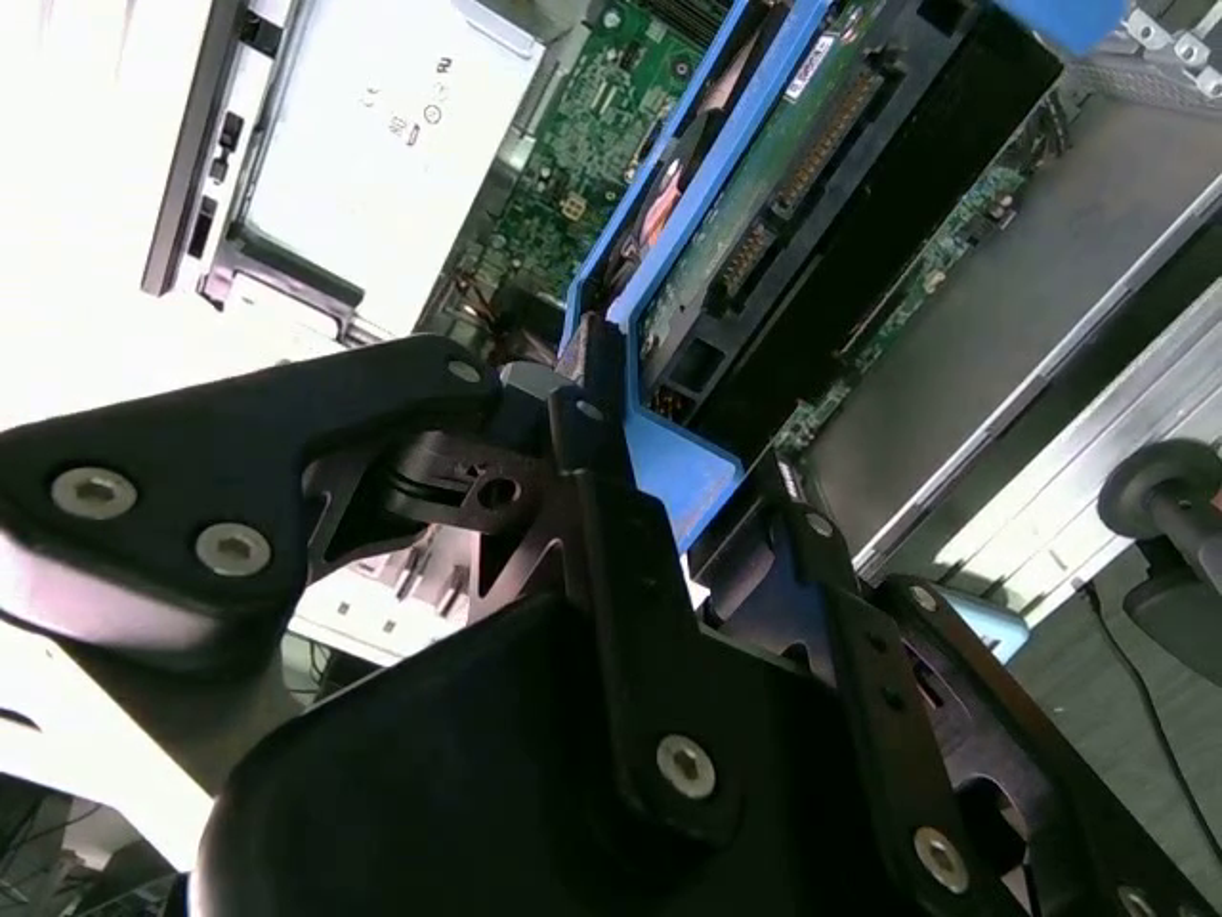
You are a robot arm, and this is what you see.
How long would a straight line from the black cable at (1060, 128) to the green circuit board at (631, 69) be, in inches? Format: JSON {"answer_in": 8.9}
